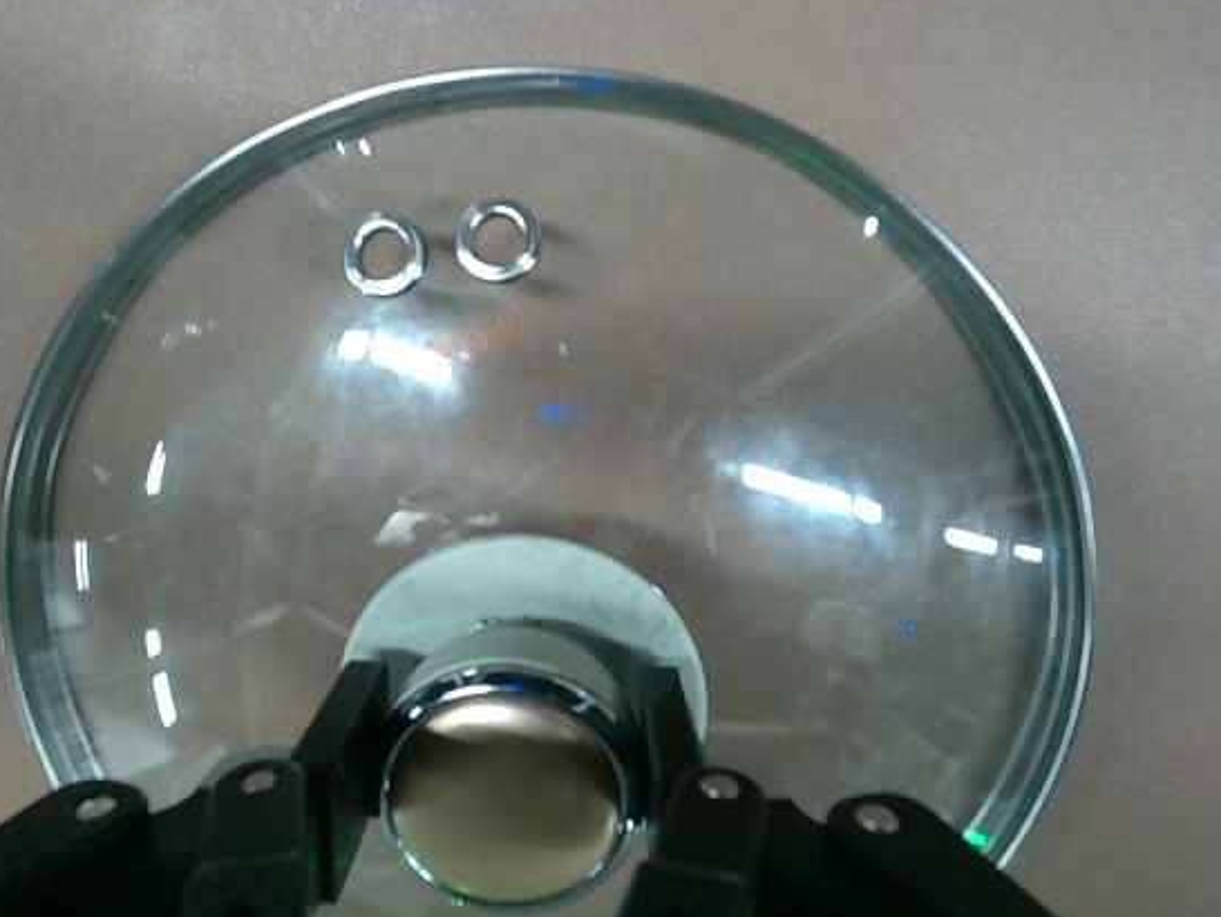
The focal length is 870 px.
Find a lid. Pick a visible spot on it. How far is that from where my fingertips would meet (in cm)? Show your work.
Where the fingertips would meet: pixel (511, 742), depth ≈ 16.4 cm
Lid: pixel (607, 314), depth ≈ 18.7 cm
Forward = object depth − fingertip depth = 18.7 − 16.4 = 2.3 cm
Right of the fingertips ≈ 1.9 cm
Down from the fingertips ≈ -8.4 cm
Distance = √(forward² + right² + down²) = √(2.3² + 1.9² + (-8.4)²) = 8.9 cm
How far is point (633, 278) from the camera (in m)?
0.19
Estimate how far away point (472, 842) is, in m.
0.14
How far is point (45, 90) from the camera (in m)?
0.18
